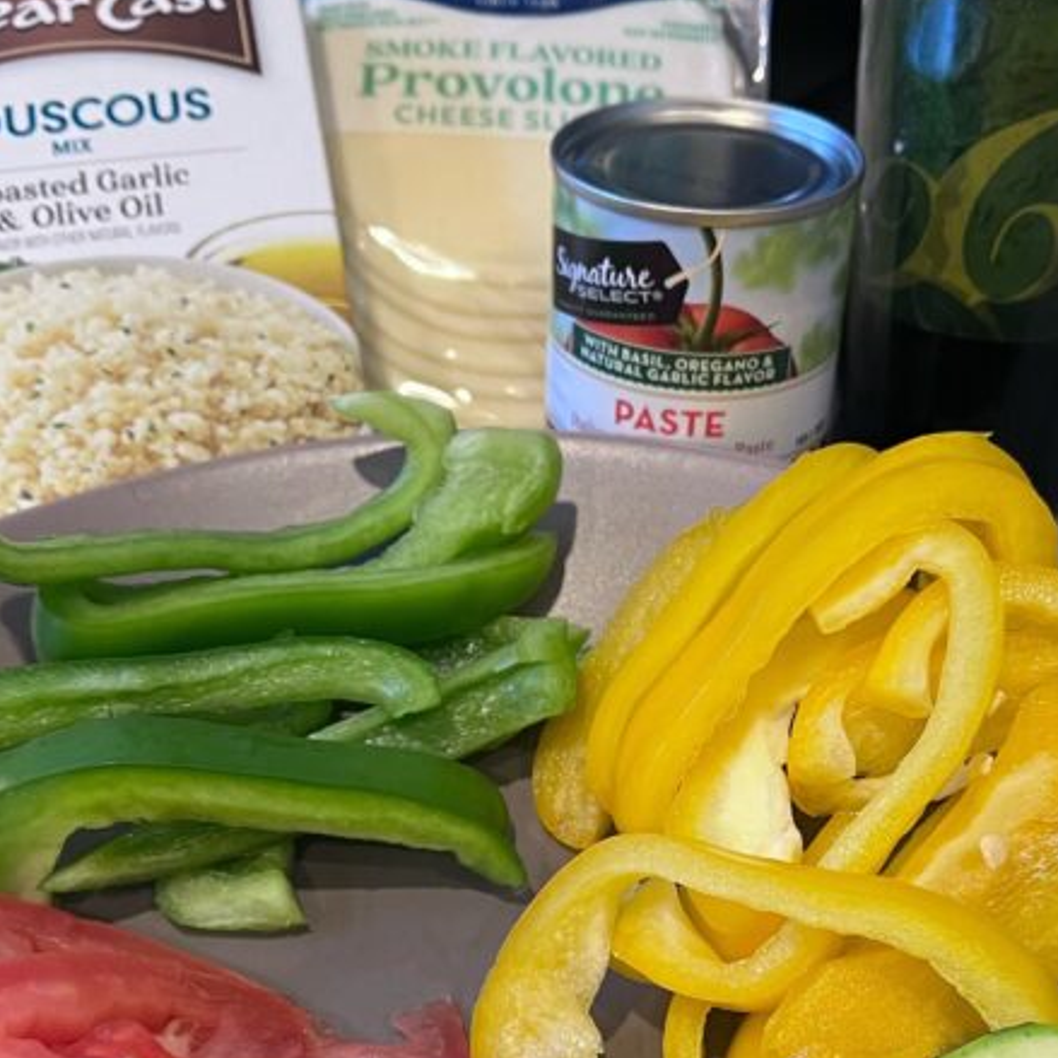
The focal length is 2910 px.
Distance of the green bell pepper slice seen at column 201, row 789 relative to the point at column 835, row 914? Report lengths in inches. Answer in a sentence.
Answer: The distance is about 4.3 inches.
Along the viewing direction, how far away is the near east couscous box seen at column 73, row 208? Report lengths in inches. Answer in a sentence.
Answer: It's about 23.2 inches away.
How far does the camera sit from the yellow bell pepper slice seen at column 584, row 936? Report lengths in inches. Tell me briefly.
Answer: Looks like 18.1 inches.
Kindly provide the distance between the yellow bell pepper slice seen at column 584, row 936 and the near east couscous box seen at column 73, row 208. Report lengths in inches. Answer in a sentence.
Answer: I get 8.5 inches.
